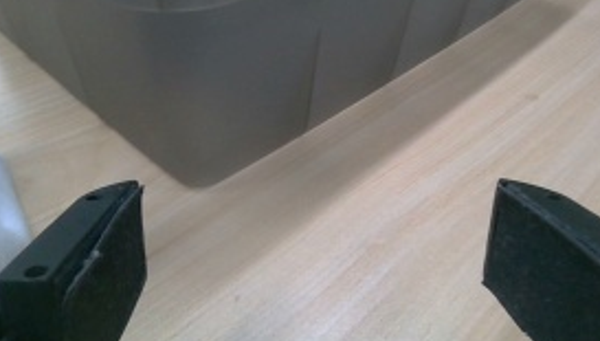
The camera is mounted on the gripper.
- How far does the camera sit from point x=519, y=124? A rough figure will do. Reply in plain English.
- Close to 220 mm.
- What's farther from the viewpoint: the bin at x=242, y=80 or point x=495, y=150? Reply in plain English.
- I think point x=495, y=150.
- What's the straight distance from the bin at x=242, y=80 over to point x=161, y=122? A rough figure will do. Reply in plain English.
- About 31 mm apart.
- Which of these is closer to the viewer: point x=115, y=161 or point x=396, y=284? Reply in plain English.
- Point x=396, y=284, I think.
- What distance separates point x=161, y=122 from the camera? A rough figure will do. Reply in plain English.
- Around 156 mm.
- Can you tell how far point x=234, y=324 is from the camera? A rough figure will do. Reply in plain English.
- It's 137 mm away.
